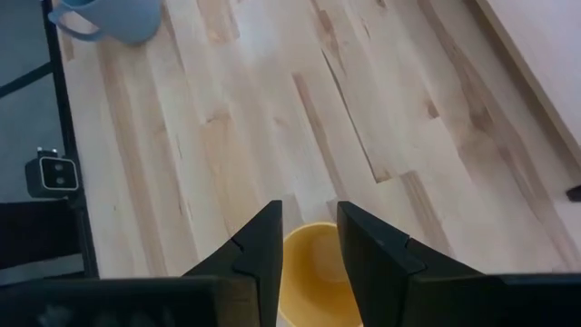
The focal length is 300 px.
Input: How far does the hand need to go straight ahead to be even with the yellow cup? Measure in centimeters.
Output: 14.5
Input: To point the jaws dead-on at the mug at column 125, row 19, how much should they move horizontally and vertically in the tool frame? Measure in centimeters.
Output: 21.7 left / 9.5 up
Input: the depth at the mug at column 125, row 19? Measure in centimeters.
Output: 36.7
